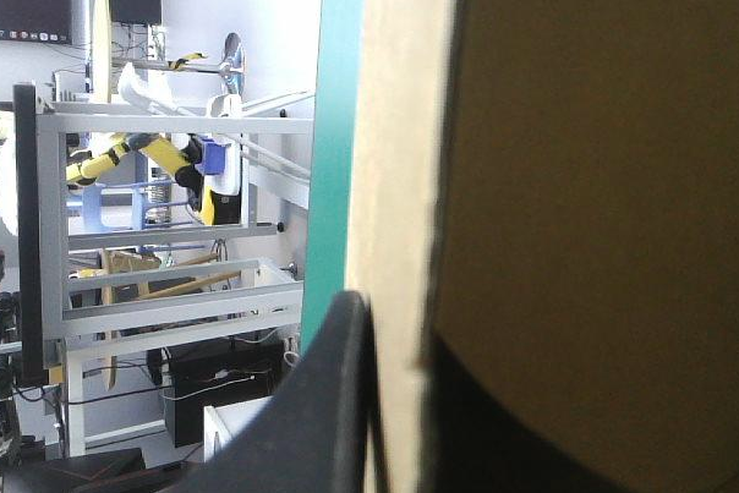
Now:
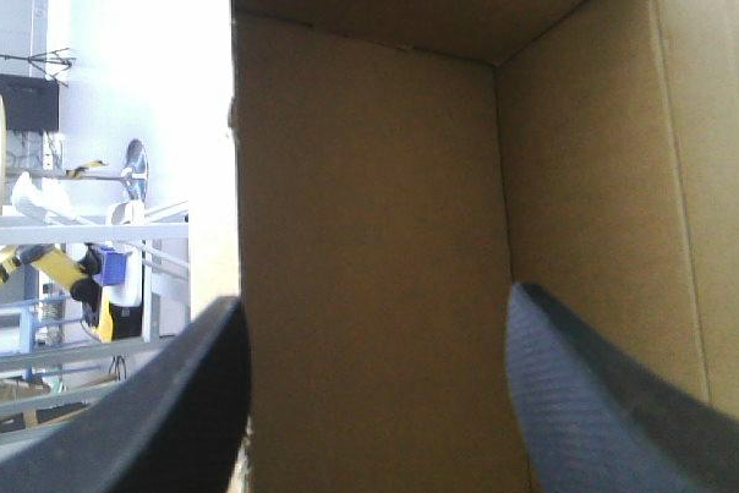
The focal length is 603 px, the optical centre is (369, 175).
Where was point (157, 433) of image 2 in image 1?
on the gripper
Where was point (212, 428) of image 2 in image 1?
on the gripper
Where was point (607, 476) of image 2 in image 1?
on the gripper
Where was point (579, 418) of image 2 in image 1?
on the gripper
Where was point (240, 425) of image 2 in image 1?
on the gripper
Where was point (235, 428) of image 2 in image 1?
on the gripper
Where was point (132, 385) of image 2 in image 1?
on the gripper
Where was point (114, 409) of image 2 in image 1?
on the gripper
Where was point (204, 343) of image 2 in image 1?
on the gripper
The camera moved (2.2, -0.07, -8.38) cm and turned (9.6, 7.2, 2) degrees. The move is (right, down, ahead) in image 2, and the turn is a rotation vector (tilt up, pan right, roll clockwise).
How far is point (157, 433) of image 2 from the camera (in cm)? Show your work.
Same point in image 1: it moves with the camera, so can't triangulate
Depth ~ 7.3 cm
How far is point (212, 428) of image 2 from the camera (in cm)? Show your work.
Same point in image 1: it moves with the camera, so can't triangulate
Depth ~ 9.5 cm
